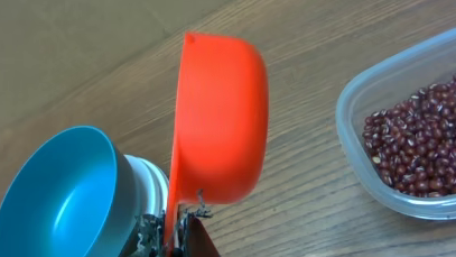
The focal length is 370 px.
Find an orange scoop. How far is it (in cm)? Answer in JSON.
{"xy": [221, 104], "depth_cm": 9.1}
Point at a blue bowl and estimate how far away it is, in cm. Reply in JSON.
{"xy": [68, 209], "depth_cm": 42.2}
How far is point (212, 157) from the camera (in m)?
0.090
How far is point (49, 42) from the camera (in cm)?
58.6
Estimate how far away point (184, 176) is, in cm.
9.2
